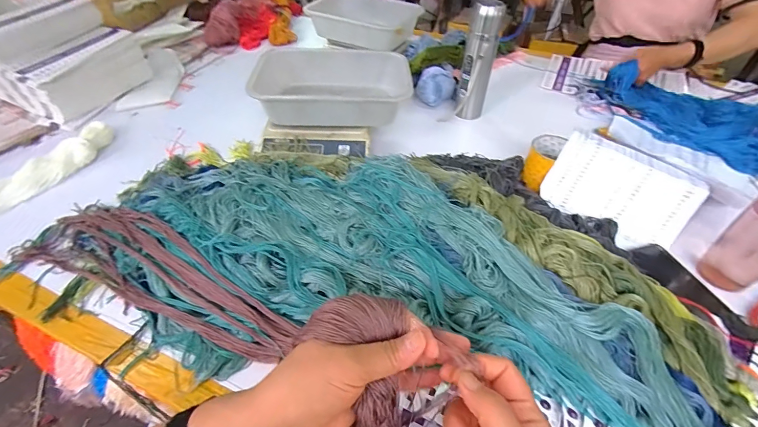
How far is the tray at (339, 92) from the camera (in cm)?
67.4
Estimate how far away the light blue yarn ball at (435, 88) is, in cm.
86.8
